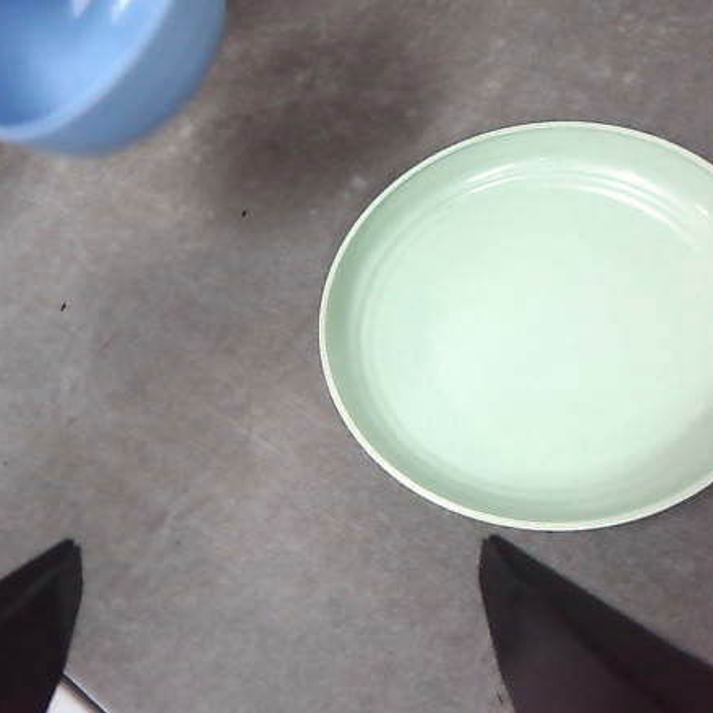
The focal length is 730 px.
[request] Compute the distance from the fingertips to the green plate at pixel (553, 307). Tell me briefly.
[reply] Distance is 10.5 inches.
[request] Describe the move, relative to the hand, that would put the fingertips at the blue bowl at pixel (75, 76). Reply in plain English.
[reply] 4.0 inches to the left, 3.3 inches up and 11.4 inches forward, gripper frame.
